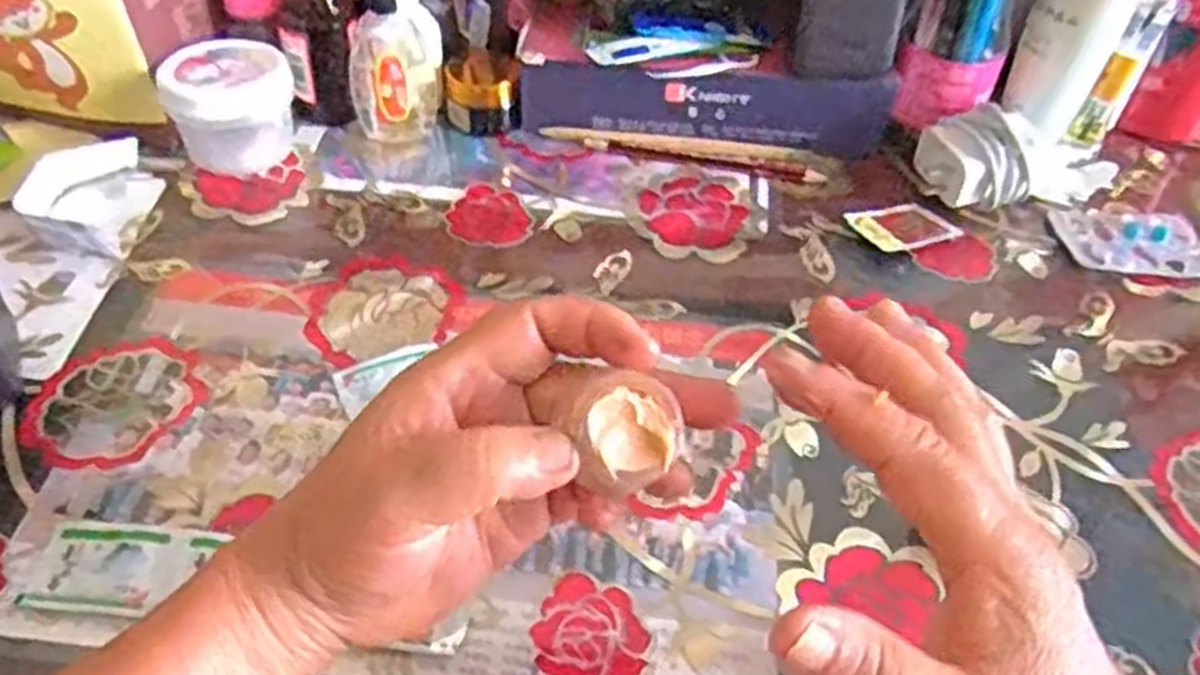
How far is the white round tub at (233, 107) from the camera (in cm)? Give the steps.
Endpoints: (155, 91), (294, 91)
Real span: about 7.8 cm
Span in pixels = 294 - 155 = 139 px
Focal length: about 950 px
Distance = focal length * real span / span in pixels = 950 * 7.8 / 139 = 53.3 cm
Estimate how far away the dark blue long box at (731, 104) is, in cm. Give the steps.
Endpoints: (521, 107), (889, 114)
Real span: about 21.7 cm
Span in pixels = sqrt((889 - 521)^2 + (114 - 107)^2) = 368 px
Distance = focal length * real span / span in pixels = 950 * 21.7 / 368 = 56.0 cm
